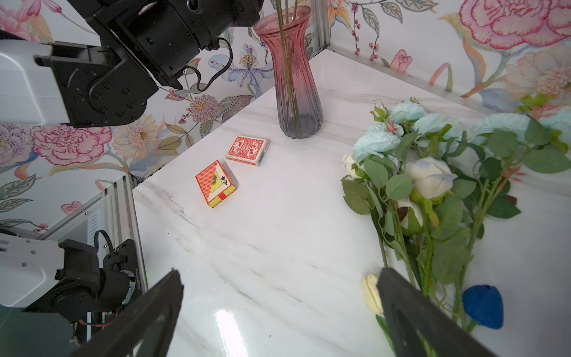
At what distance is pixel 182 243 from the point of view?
42.1 centimetres

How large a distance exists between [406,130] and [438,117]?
0.051 meters

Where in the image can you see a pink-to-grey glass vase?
(293, 77)

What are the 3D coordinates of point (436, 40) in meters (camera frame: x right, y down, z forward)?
(0.328, -0.253, 0.413)

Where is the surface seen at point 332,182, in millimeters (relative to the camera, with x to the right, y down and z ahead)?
(108, 20, 398)

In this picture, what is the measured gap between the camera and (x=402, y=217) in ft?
0.955

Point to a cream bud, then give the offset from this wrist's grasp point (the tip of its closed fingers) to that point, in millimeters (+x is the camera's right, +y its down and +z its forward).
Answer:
(370, 294), offset (122, 102, 171)

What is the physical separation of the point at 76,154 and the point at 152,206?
225 millimetres

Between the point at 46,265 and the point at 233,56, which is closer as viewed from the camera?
the point at 46,265

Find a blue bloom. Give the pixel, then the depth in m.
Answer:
(484, 306), 0.228 m

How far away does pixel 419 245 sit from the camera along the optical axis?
0.280m

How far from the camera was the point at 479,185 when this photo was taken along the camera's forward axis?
0.301 m

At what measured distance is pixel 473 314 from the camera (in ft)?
0.762

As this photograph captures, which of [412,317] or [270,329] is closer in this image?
[412,317]

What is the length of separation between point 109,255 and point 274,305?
38.5cm

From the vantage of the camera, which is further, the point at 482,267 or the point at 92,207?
the point at 92,207

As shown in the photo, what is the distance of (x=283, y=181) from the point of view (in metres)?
0.430

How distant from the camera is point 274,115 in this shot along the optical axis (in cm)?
54.3

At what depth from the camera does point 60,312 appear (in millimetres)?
291

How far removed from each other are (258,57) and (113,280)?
611mm
